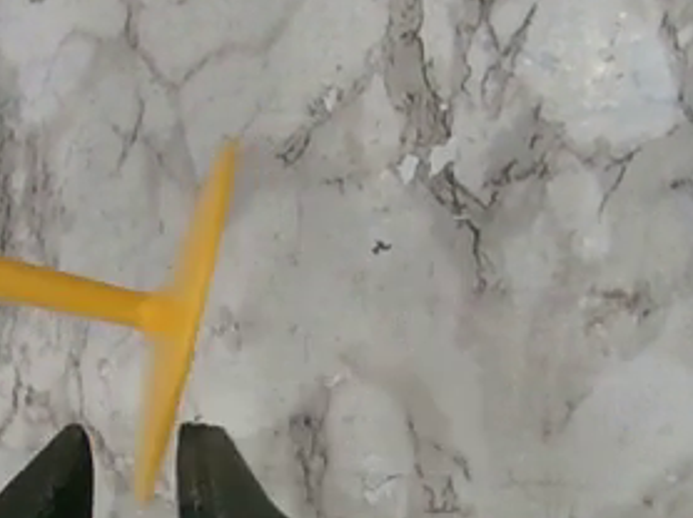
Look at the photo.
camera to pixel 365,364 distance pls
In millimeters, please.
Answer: 289
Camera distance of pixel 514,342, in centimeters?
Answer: 27.3
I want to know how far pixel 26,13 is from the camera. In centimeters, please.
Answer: 39.4
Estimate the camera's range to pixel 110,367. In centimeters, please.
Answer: 32.9
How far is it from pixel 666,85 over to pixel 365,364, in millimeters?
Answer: 109
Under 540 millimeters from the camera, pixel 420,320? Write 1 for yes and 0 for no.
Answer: 1
